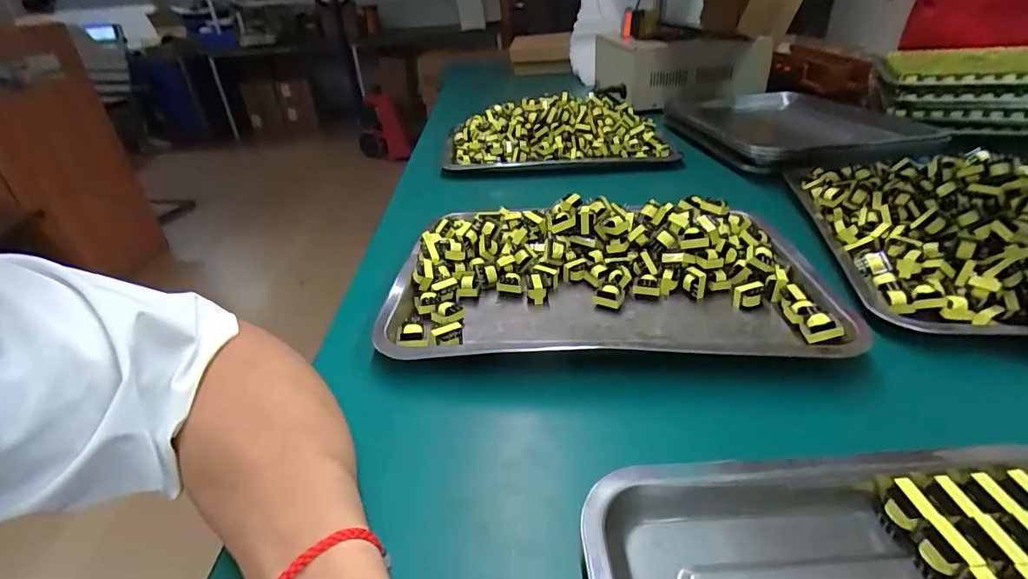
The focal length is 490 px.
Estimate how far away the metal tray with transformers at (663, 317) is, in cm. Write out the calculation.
Endpoints: (374, 320), (864, 320)
Real size: about 46.5 cm
Size in the image = 864 - 374 = 490 px
Depth = focal length * real size / size in the image = 490 * 46.5 / 490 = 46.5 cm
